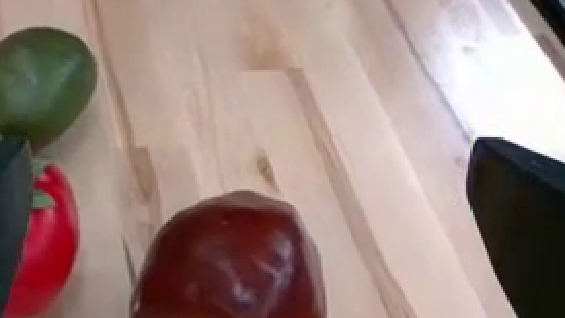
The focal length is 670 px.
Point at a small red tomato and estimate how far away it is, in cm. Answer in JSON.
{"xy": [50, 251], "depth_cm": 24.4}
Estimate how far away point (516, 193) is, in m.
0.093
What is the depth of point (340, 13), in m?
0.460
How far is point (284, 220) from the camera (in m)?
0.264
